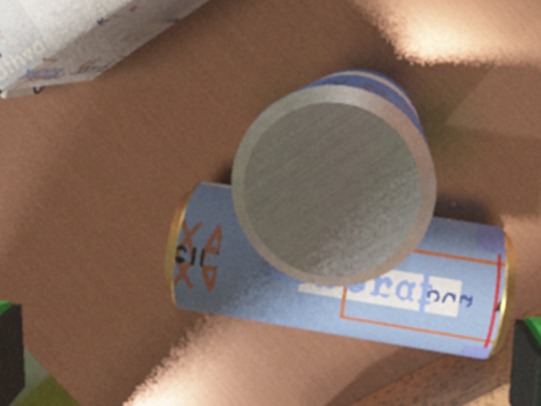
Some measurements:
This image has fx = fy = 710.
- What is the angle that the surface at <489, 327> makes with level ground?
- 12°
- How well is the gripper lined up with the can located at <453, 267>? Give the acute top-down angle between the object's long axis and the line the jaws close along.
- 6°
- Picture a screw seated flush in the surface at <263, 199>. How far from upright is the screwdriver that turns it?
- 0°
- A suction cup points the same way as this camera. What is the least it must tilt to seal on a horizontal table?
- 16°
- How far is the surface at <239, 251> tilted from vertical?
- 72°
